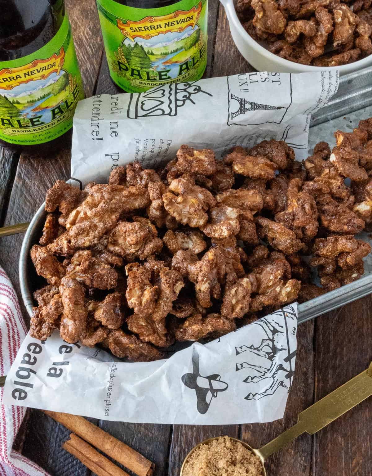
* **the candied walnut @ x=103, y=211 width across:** 2.2 centimeters
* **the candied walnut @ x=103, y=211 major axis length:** 4.2 centimeters
